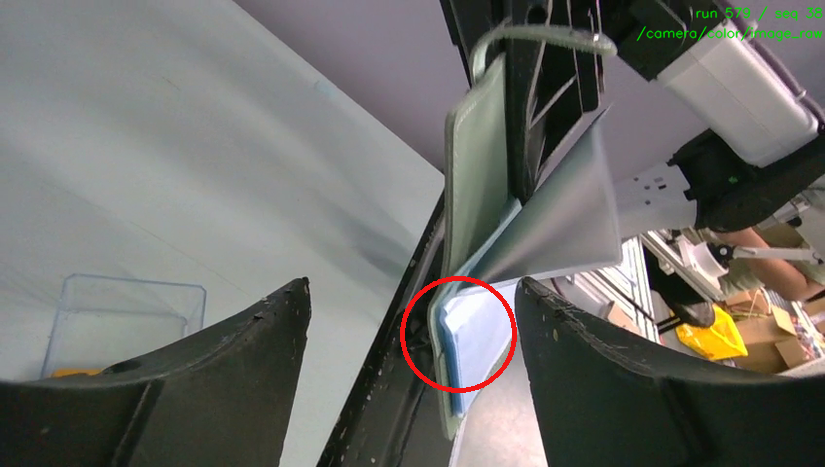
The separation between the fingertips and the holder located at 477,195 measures 4 cm.
